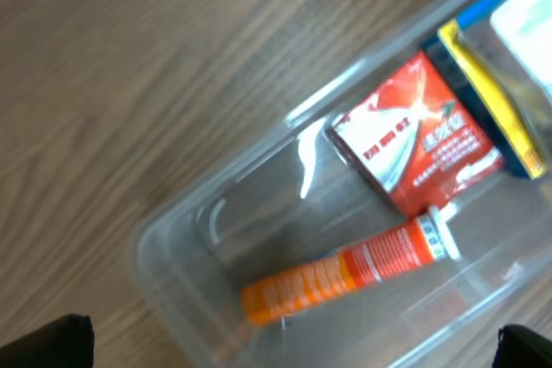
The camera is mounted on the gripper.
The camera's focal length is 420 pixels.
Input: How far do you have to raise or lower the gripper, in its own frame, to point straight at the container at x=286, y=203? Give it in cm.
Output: down 6.6
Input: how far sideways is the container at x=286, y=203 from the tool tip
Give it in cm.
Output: left 0.4
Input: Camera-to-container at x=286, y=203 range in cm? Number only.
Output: 29.6
